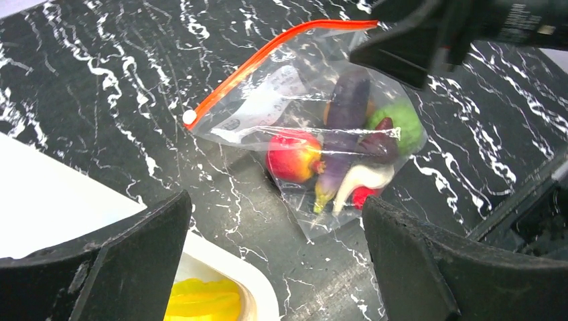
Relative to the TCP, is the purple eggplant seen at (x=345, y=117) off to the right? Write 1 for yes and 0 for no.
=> 1
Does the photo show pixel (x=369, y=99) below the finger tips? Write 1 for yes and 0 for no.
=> 0
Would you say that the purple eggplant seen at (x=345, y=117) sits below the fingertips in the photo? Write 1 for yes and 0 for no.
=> 0
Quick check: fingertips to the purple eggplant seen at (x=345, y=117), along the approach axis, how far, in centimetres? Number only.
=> 20.4
